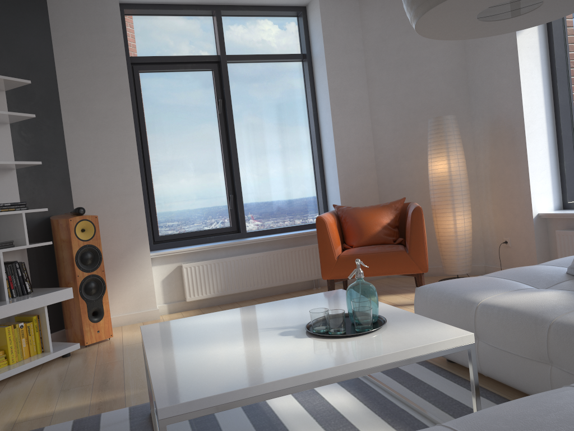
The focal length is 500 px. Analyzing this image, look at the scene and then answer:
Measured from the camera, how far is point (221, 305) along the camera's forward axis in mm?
4845

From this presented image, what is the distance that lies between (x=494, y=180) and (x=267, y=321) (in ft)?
10.6

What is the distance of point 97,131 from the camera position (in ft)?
14.4

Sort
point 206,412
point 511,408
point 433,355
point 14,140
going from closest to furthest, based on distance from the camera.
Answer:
1. point 511,408
2. point 206,412
3. point 433,355
4. point 14,140

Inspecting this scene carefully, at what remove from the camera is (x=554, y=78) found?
4288 mm

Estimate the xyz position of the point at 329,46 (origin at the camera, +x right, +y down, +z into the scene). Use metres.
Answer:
(0.43, -1.73, 5.10)

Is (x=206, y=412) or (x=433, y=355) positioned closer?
(x=206, y=412)

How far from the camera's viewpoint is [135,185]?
4.49m

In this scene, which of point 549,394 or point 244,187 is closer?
point 549,394

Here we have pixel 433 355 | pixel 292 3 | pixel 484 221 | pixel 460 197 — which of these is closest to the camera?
pixel 433 355

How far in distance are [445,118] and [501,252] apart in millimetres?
1360

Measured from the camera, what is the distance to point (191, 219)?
5118mm

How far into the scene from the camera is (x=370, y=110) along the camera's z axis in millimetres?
5253

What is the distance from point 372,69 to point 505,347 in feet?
12.2

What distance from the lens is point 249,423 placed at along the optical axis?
7.23 ft

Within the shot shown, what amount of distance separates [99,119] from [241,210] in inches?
63.8

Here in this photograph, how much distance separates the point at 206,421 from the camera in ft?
7.46

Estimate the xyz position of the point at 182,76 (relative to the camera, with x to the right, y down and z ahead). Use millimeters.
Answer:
(-1068, -1424, 5080)

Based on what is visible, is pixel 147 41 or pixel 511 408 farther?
pixel 147 41

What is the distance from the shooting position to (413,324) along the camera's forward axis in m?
1.94

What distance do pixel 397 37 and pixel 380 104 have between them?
68 centimetres

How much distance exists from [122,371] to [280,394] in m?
2.01

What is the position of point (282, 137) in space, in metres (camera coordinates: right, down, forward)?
(-0.05, -0.85, 5.43)
